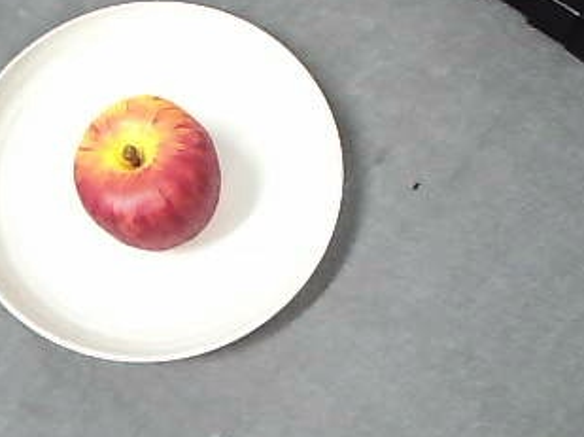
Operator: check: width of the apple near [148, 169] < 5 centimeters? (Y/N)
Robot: N
